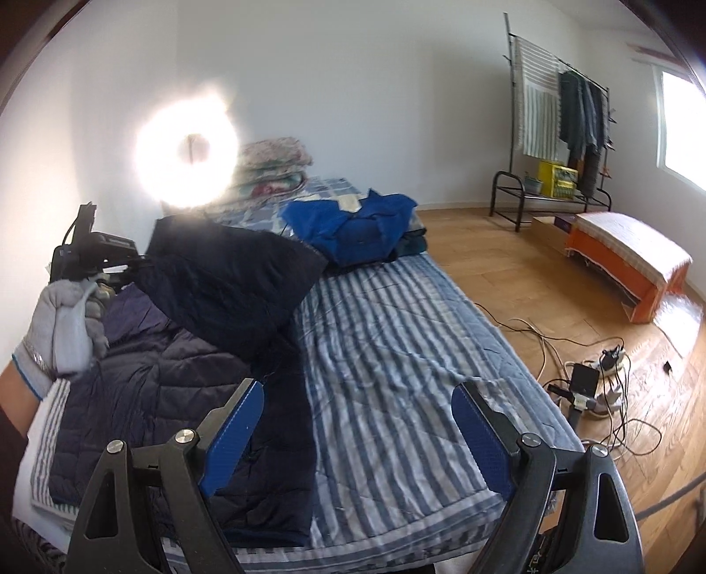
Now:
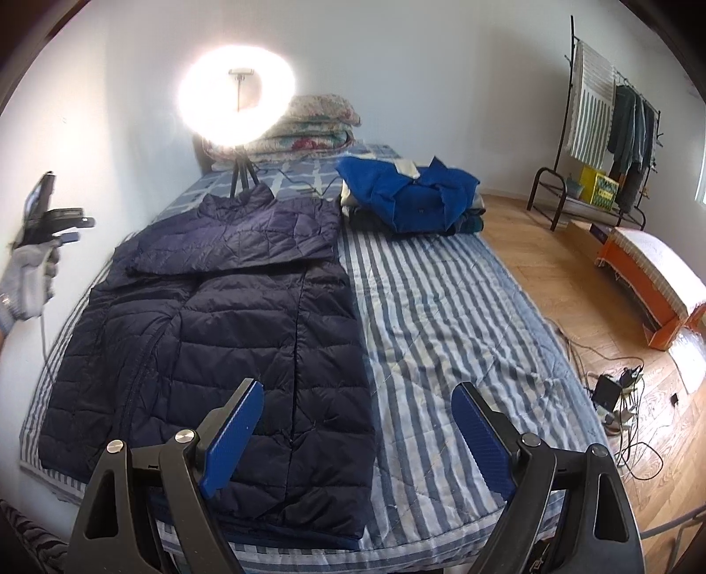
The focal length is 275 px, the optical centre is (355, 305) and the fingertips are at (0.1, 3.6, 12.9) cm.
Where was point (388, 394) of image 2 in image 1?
[331, 412]
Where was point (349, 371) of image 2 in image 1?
[294, 397]
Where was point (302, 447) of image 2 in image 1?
[258, 462]
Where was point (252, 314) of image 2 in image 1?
[215, 357]
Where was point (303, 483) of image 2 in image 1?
[259, 491]
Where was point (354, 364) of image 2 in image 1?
[298, 390]
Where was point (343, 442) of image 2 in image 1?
[289, 455]
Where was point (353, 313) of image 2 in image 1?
[298, 346]
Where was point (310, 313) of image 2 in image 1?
[262, 351]
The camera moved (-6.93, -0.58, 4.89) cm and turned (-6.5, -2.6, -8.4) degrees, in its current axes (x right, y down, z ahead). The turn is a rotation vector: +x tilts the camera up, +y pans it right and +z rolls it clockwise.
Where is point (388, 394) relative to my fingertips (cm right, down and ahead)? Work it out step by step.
In image 1: (331, 412)
Lens distortion: too large to triangulate
Estimated depth ≈ 29.6 cm
Right of the camera ≈ 3.7 cm
Down from the camera ≈ 9.9 cm
Offset = (right, down, depth) − fingertips = (3.7, 9.9, 29.6) − (0.1, 3.6, 12.9) = (3.6, 6.3, 16.7) cm
Would closing now pinch that exact spot? no
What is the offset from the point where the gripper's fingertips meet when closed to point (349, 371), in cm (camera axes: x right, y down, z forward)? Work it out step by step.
In image 1: (294, 397)
Lens distortion: too large to triangulate
Estimated depth ≈ 29.2 cm
Right of the camera ≈ -0.7 cm
Down from the camera ≈ 7.2 cm
Offset = (right, down, depth) − fingertips = (-0.7, 7.2, 29.2) − (0.1, 3.6, 12.9) = (-0.8, 3.6, 16.3) cm
Would closing now pinch that exact spot? no
